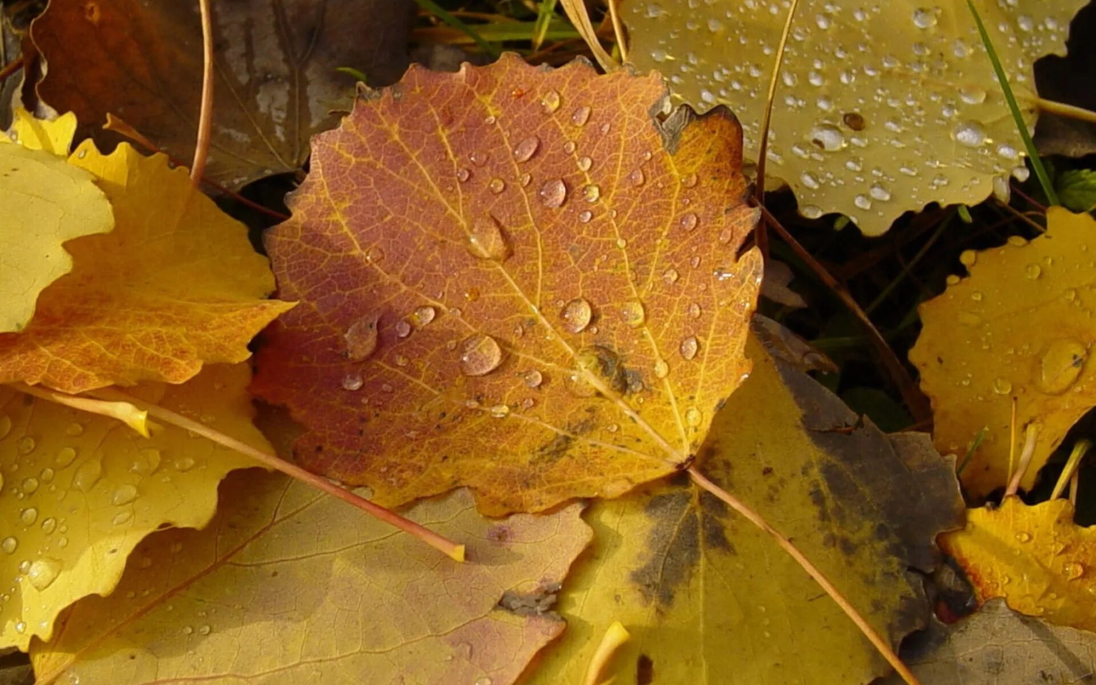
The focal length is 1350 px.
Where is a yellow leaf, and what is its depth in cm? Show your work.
Pixel: (321, 599)
Opposite edges: (36, 647), (562, 576)
Span in pixels = √((562 - 36)² + (647 - 576)²) = 531 px
Actual span ≈ 5.4 cm
Depth = focal length · actual span / span in pixels = 1350 · 5.4 / 531 = 13.7 cm
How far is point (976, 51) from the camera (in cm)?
16.0
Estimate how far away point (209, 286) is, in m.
0.141
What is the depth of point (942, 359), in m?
0.153
